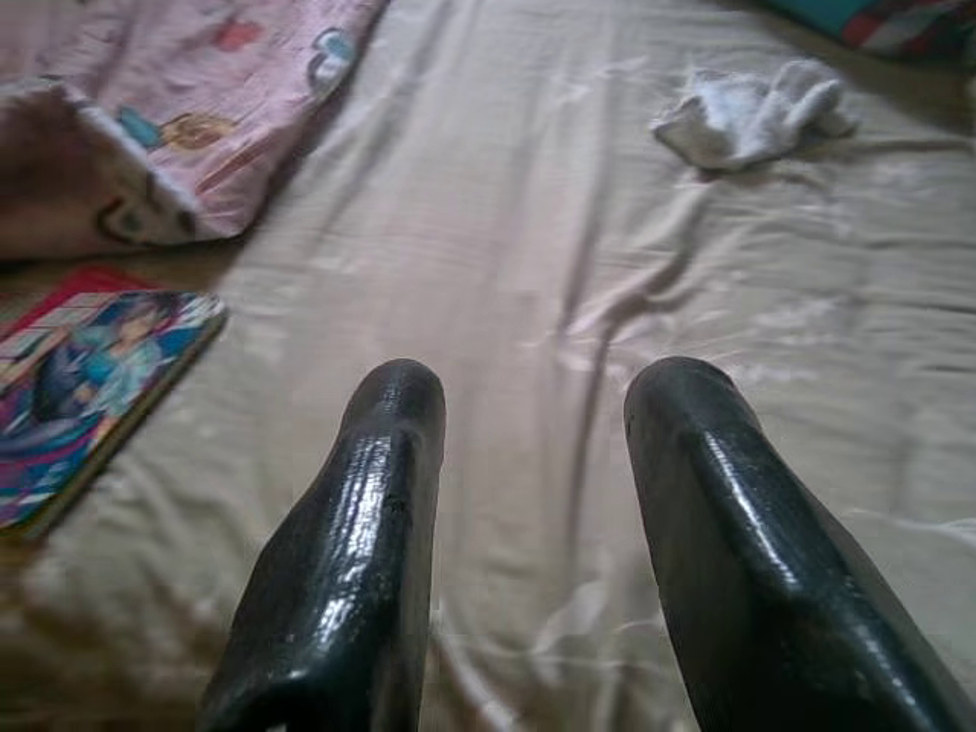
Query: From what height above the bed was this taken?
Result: 0.367 m.
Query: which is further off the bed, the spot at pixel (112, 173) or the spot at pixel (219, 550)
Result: The spot at pixel (112, 173).
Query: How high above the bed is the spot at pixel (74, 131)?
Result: 0.085 m.
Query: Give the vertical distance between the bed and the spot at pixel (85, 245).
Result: 0.018 m.
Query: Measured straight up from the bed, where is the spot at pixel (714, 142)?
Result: 0.015 m.
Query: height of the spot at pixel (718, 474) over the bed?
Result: 0.304 m.
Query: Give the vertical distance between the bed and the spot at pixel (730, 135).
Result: 0.018 m.
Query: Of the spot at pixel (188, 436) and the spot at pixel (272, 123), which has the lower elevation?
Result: The spot at pixel (188, 436).
